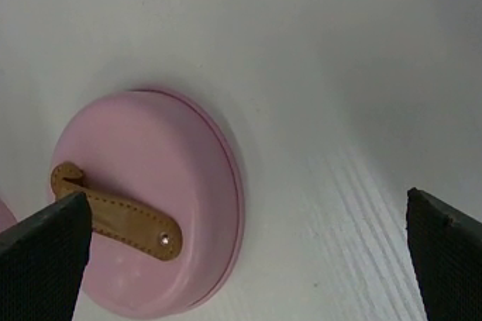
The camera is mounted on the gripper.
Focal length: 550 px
the pink lid lateral offset from the fingertips	4.3 cm to the left
jaw tip to the brown strap handle distance	10.3 cm
the pink lid ahead of fingertips along the tool axis	6.4 cm
